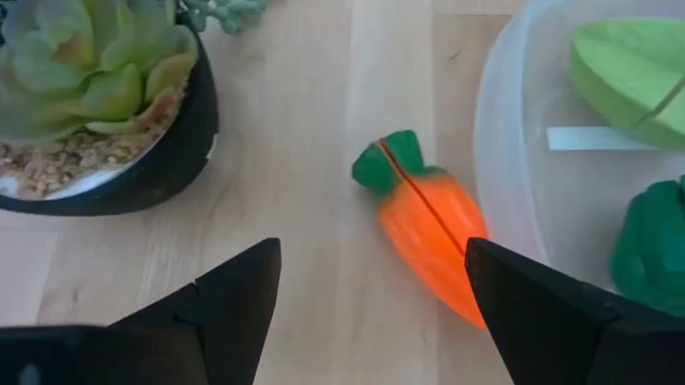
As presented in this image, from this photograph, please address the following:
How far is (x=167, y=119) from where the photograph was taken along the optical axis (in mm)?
124

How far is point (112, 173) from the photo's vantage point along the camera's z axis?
0.392 ft

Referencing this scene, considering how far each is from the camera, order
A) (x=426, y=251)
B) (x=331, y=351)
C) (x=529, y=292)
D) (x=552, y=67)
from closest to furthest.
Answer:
(x=529, y=292), (x=426, y=251), (x=331, y=351), (x=552, y=67)

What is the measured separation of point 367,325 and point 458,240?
0.06m

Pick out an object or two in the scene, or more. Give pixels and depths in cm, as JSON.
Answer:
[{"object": "carrot", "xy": [429, 241], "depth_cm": 13.3}]

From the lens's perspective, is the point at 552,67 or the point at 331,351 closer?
the point at 331,351

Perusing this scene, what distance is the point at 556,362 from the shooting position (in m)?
0.07

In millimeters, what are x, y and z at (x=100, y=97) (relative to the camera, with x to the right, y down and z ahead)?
(-79, -32, 110)

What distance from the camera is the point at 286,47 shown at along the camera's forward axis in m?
0.20

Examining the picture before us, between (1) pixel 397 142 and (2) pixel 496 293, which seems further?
(1) pixel 397 142

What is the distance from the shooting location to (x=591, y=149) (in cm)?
17.1

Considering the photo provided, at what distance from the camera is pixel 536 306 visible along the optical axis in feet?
0.24

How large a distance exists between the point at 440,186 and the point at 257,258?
7.8 centimetres

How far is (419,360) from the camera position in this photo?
0.498 ft

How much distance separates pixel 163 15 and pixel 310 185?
0.09 metres

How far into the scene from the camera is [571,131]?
0.17 m

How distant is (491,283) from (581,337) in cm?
3.0

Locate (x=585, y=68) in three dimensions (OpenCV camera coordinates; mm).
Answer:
(113, -60, 162)
